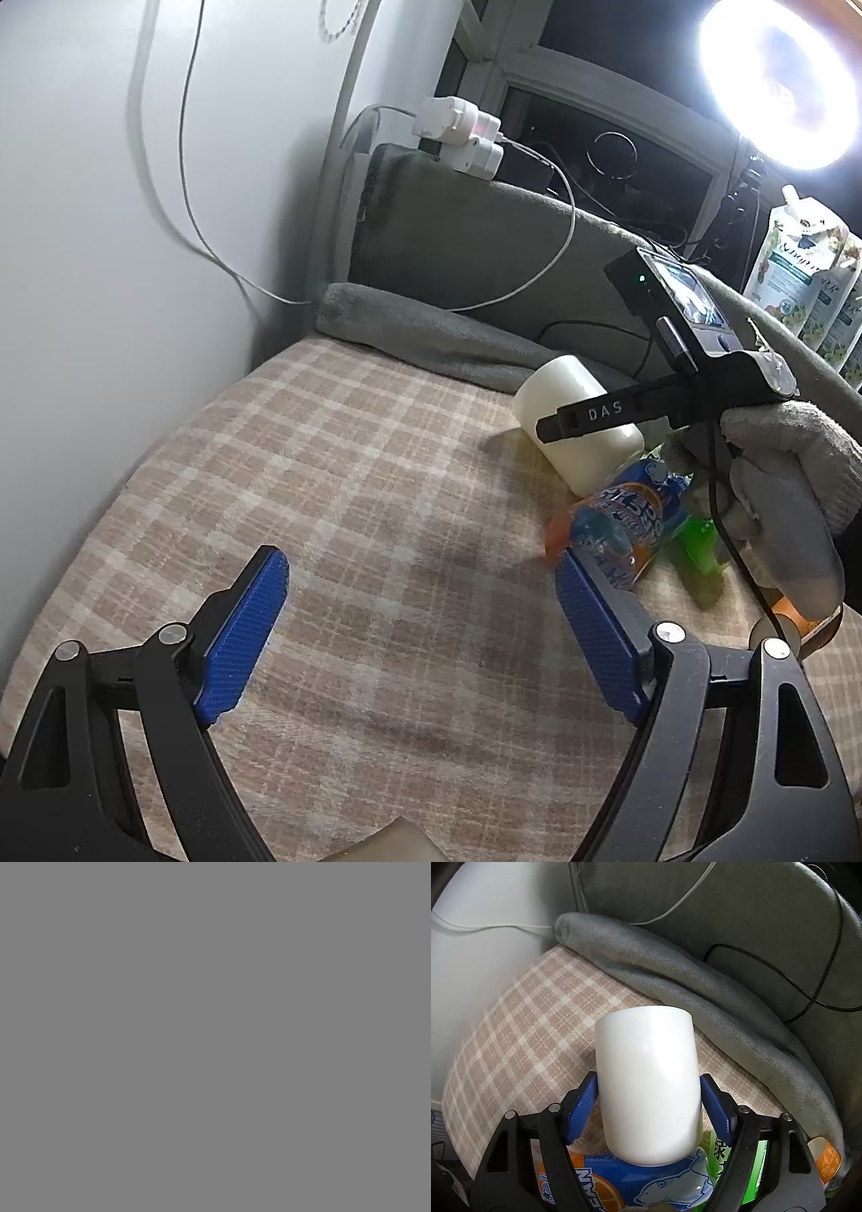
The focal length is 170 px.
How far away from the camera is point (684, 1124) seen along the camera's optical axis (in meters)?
0.075

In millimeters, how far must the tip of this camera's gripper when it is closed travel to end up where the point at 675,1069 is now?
54

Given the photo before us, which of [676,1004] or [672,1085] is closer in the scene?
[672,1085]

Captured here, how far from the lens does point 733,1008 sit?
5.06 inches

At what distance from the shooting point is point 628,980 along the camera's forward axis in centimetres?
16.4

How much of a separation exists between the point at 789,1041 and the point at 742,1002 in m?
0.060

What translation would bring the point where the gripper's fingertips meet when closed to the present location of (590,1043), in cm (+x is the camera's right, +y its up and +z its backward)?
(-5.3, 2.6, -1.6)

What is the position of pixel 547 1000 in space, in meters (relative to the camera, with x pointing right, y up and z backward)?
(-0.114, 0.035, -0.162)

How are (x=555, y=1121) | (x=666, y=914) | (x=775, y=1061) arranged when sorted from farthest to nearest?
(x=666, y=914), (x=775, y=1061), (x=555, y=1121)

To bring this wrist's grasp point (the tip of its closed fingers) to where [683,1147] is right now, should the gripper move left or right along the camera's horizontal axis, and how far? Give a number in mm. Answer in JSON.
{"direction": "right", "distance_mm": 18}

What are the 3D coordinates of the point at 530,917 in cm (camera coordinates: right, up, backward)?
(-19.6, 19.2, -17.5)

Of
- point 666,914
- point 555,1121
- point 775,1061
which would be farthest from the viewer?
point 666,914

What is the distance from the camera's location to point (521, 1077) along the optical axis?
0.125 m

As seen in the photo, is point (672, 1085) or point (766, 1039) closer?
point (672, 1085)

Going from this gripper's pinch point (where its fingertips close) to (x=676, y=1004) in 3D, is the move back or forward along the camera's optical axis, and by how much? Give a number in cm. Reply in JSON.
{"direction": "forward", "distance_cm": 2.2}

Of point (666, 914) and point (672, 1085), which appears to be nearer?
point (672, 1085)

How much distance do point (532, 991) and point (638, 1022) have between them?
16.9 cm

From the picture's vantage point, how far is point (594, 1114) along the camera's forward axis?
12.0 centimetres

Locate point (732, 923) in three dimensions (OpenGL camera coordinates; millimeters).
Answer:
(70, 88, -101)

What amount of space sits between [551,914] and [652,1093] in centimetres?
32.3

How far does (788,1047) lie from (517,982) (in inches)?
12.89

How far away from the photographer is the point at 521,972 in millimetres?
182

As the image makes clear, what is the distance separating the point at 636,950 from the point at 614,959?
0.031m

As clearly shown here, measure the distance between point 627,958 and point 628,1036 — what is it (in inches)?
4.01

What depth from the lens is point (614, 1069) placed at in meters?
0.082

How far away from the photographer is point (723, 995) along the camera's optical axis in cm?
12.9

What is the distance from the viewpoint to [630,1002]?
0.164 m
